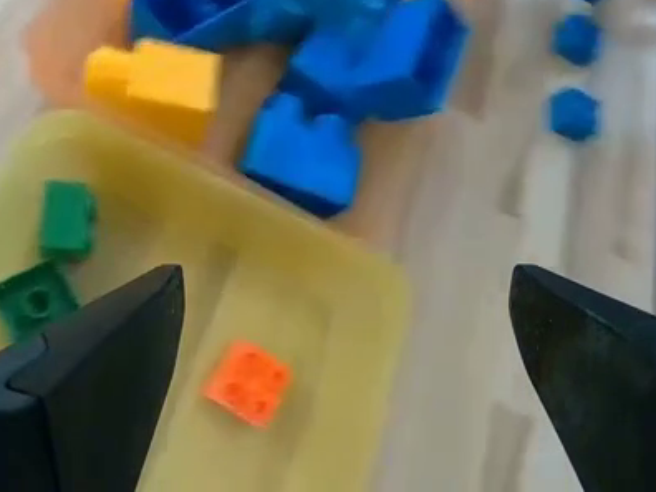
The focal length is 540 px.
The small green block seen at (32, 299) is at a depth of 239 mm.
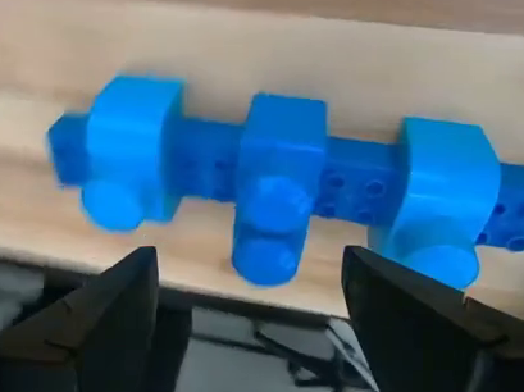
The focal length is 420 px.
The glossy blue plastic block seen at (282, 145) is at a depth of 134 mm.
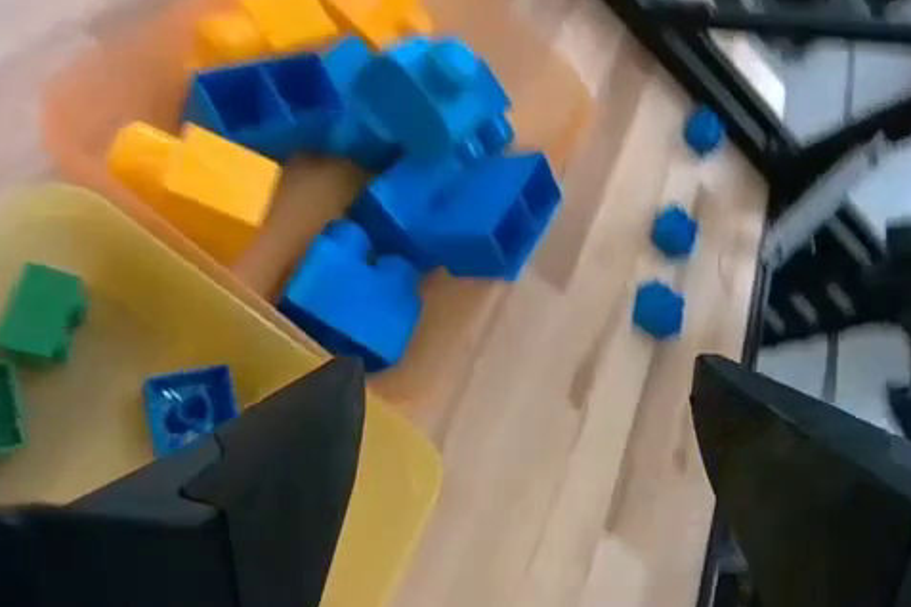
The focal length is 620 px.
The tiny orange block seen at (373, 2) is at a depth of 361 mm.
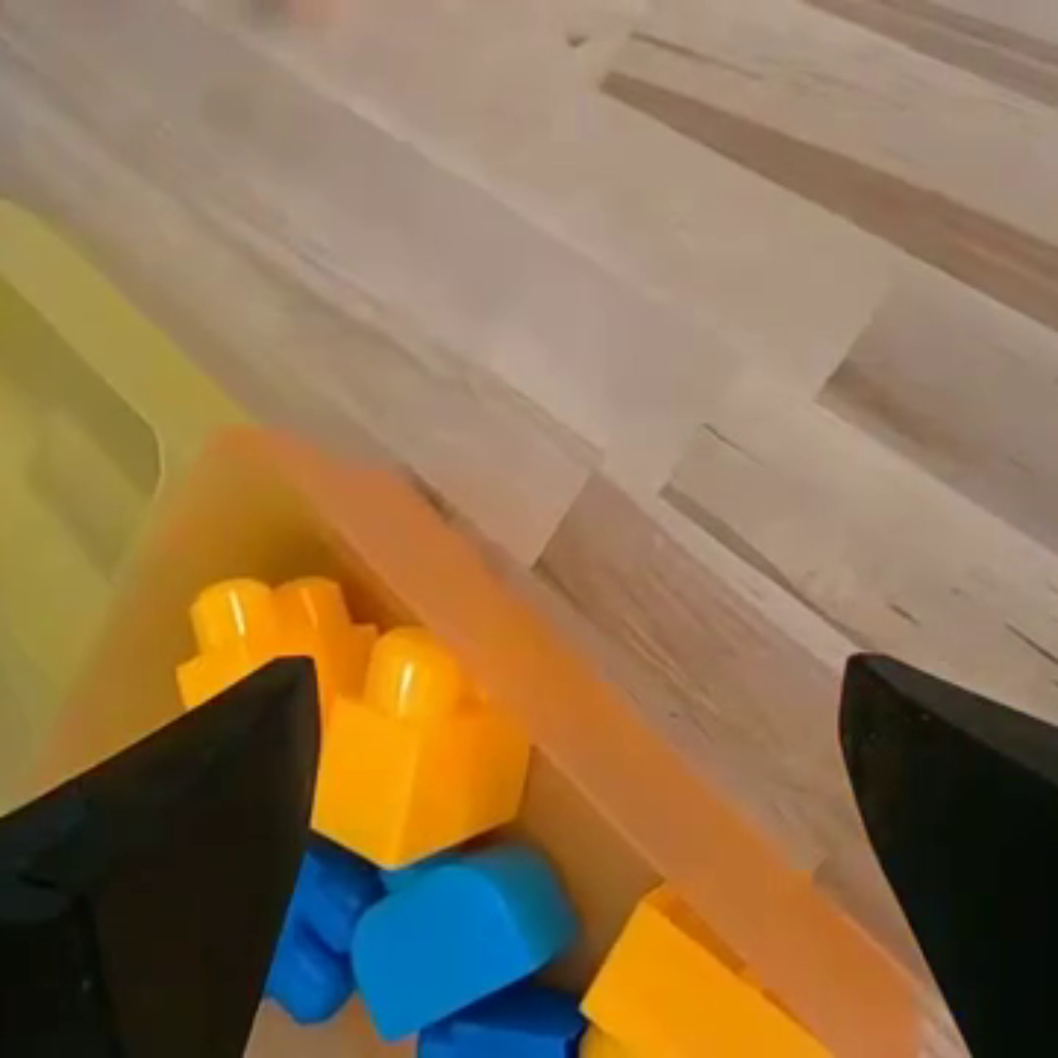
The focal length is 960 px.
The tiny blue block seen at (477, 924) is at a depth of 262 mm.
